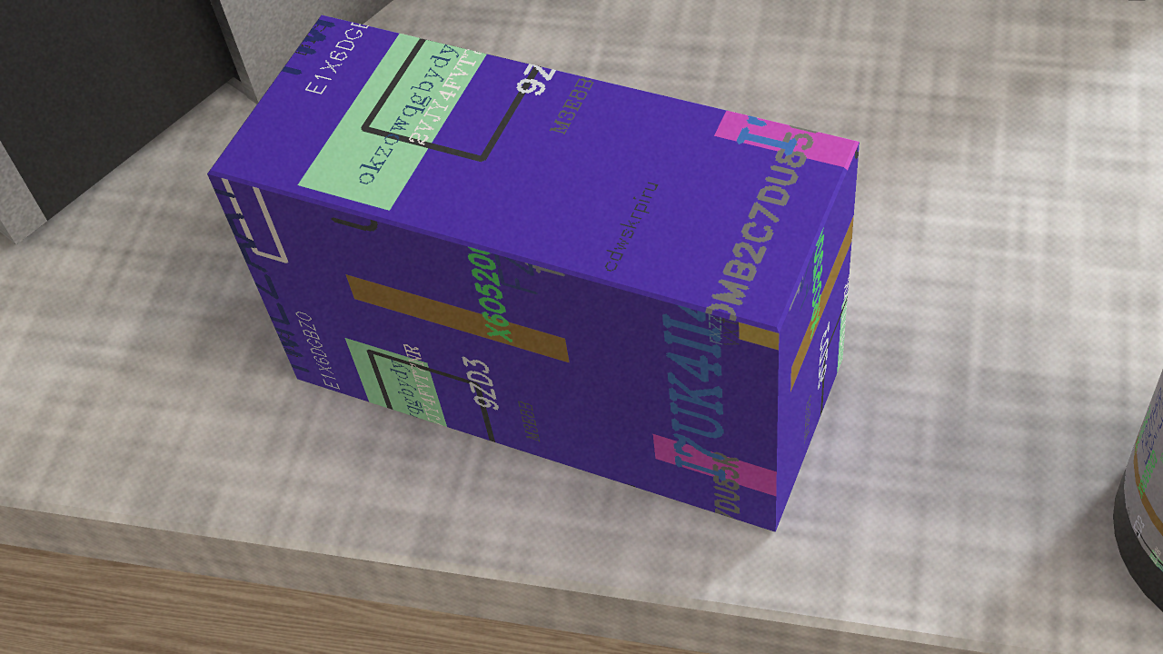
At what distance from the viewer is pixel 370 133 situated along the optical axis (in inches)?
14.47

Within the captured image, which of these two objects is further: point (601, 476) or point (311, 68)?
point (601, 476)

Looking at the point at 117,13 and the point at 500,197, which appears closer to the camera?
the point at 500,197

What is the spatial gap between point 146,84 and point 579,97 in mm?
176

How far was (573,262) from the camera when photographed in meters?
0.338

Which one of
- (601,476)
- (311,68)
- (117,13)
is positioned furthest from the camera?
(117,13)

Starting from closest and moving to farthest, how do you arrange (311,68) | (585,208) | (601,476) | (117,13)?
(585,208) → (311,68) → (601,476) → (117,13)

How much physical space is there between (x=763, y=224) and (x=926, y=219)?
127 millimetres

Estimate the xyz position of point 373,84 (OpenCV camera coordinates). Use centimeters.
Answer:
(-5.1, -6.0, 37.7)

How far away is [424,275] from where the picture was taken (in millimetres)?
363

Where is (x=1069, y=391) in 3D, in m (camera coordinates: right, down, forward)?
(0.132, 0.018, 0.411)

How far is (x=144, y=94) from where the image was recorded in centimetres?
48.0

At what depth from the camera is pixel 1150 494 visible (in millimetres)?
354

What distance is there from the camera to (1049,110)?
1.546 feet

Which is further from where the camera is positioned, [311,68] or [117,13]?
[117,13]

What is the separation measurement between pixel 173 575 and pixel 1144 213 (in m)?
1.210

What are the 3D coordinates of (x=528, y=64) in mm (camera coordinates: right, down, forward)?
(-13, -65, 376)

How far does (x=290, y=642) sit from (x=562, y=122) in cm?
115.0

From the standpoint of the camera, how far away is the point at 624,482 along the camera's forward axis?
40.6 centimetres

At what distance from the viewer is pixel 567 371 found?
0.372 m

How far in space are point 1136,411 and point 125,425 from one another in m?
0.279

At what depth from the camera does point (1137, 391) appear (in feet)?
1.343

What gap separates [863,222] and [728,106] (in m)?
0.063
